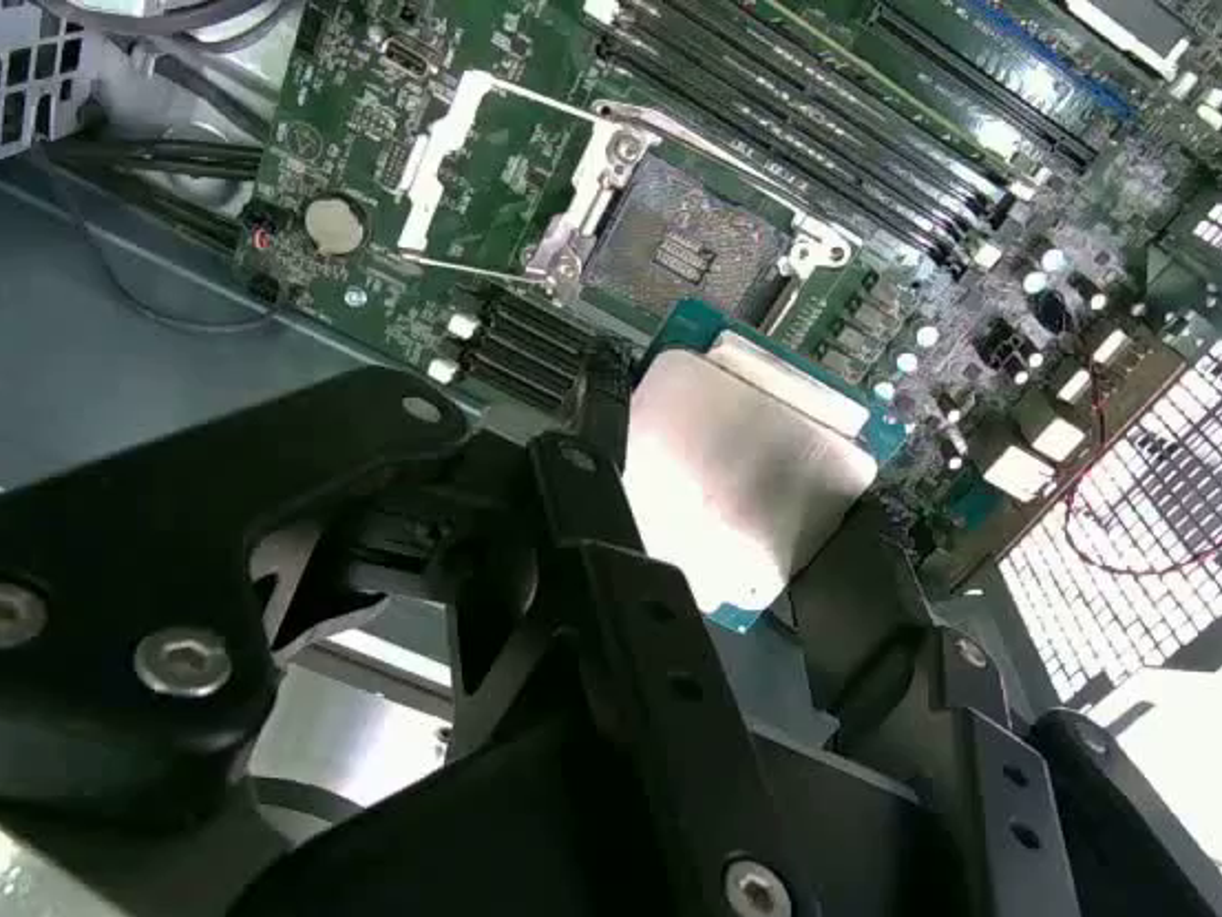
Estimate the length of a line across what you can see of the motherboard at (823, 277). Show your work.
True span ≈ 32.7 cm
Edges: (248, 277), (1147, 277)
Span in pixels = 1147 - 248 = 899 px
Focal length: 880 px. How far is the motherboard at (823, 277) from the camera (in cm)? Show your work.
Distance from the camera = focal length * true span / span in pixels = 880 * 32.7 / 899 = 32.0 cm
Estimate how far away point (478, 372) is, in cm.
33.8
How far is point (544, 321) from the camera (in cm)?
32.9
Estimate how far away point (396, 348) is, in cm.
33.8
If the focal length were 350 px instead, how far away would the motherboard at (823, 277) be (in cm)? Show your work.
Distance from the camera = focal length * true span / span in pixels = 350 * 32.7 / 899 = 12.7 cm
